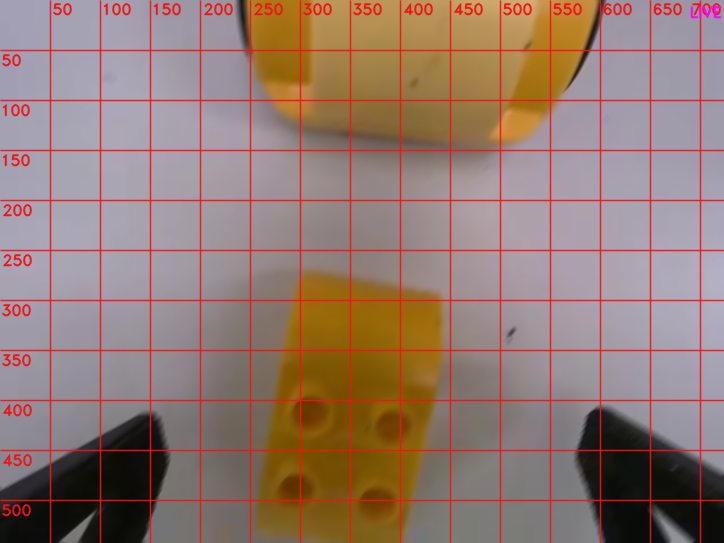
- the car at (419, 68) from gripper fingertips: 2.8 in
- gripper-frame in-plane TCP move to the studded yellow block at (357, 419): 0.1 in to the left, 0.4 in up
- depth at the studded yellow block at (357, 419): 3.3 in
